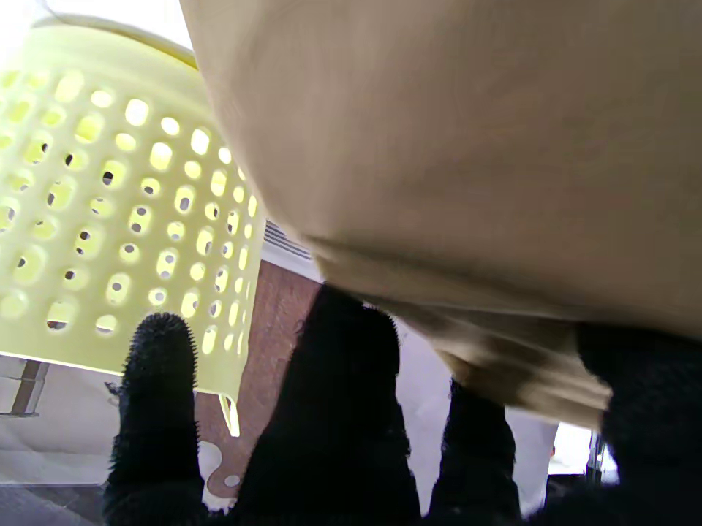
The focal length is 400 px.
1. In this picture, how far from the camera is the brown cloth at (528, 147)?
7.2 centimetres
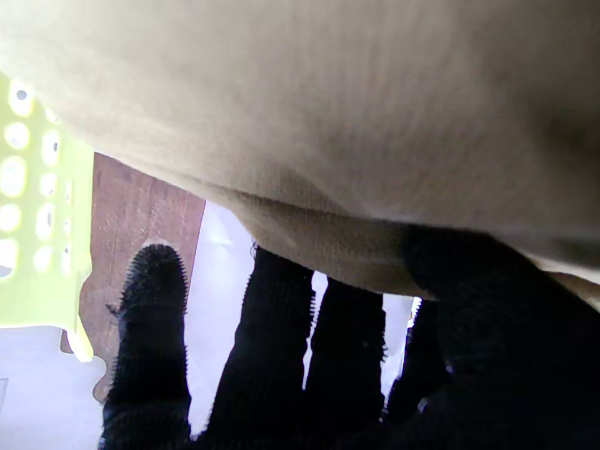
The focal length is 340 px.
2. In this picture, how far from the camera is the basket at (0, 188)?
14.7 centimetres
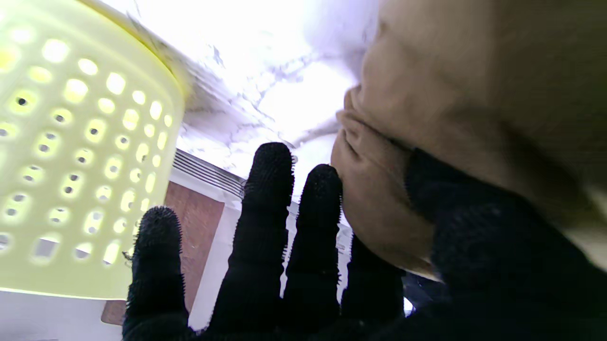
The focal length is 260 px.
3. In this picture, how far from the camera is the perforated basket at (71, 166)?
14.6 centimetres
